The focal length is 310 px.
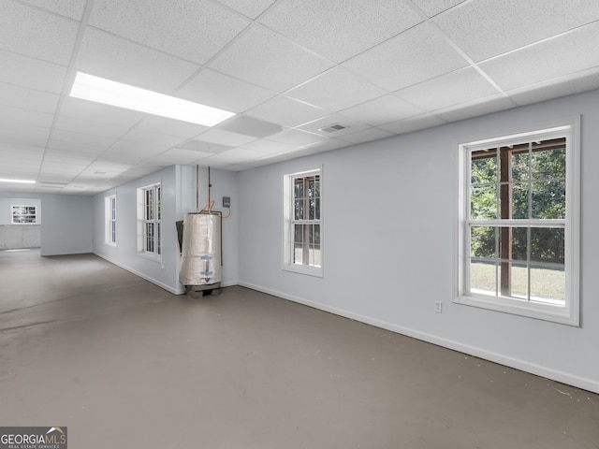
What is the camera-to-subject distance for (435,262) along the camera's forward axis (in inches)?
131

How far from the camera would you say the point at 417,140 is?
3473 millimetres

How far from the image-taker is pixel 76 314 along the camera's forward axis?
4.34m

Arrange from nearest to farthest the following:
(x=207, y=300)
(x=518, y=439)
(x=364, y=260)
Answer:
(x=518, y=439) → (x=364, y=260) → (x=207, y=300)

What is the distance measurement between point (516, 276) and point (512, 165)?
42.1 inches

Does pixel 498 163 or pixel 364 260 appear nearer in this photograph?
pixel 498 163

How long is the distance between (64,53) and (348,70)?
1.78 m

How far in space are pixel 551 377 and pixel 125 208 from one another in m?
8.69

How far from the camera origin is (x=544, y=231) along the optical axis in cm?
282

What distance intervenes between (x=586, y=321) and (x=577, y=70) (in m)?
1.88

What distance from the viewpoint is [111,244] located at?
9.62 metres

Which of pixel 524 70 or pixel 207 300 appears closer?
pixel 524 70

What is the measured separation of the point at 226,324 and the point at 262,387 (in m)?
1.64

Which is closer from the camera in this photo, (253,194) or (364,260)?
(364,260)

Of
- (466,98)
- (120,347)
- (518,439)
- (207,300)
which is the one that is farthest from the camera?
(207,300)

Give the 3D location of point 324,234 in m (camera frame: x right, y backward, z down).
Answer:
(0.36, -4.54, 0.14)

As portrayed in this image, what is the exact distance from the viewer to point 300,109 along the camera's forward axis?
287cm

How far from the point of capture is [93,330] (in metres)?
3.70

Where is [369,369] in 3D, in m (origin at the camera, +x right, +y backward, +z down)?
(0.62, -2.78, 1.29)

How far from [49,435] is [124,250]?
23.2 ft

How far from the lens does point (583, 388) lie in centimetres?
244

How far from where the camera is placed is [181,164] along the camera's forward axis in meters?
5.46

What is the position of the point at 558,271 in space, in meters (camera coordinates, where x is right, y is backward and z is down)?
(2.27, -2.74, 0.42)
